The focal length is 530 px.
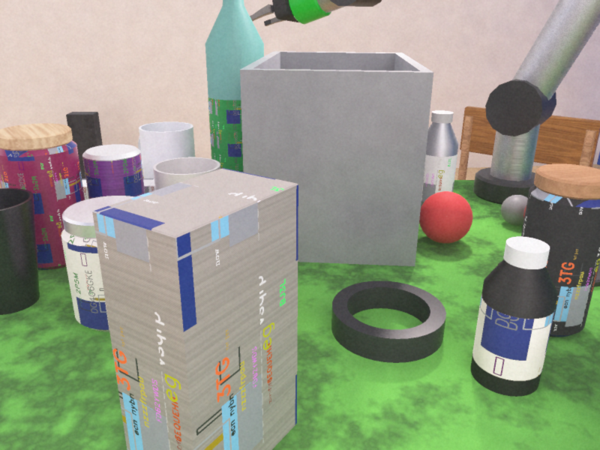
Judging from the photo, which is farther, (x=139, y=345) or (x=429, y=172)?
(x=429, y=172)

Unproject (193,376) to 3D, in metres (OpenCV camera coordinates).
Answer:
(-0.054, 0.077, 0.270)

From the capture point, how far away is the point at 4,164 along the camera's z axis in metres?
0.56

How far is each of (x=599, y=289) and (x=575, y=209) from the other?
186mm

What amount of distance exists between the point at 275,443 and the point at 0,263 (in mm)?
315

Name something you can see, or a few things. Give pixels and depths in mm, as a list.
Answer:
- jar (568, 236): 446 mm
- box (204, 311): 266 mm
- bottle (514, 320): 388 mm

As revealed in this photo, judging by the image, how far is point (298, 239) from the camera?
62.1 cm

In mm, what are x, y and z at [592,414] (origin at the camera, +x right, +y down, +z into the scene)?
(217, 140, 393)

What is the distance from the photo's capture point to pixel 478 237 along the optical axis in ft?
2.31

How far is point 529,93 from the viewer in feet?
2.50

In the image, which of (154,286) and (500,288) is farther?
(500,288)

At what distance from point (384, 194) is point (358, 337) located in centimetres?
19.7

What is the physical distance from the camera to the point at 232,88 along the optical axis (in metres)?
0.78

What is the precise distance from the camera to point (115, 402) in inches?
15.80

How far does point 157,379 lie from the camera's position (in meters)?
0.28

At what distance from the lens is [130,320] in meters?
0.28

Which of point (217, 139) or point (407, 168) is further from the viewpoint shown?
point (217, 139)

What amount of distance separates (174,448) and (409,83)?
413 millimetres
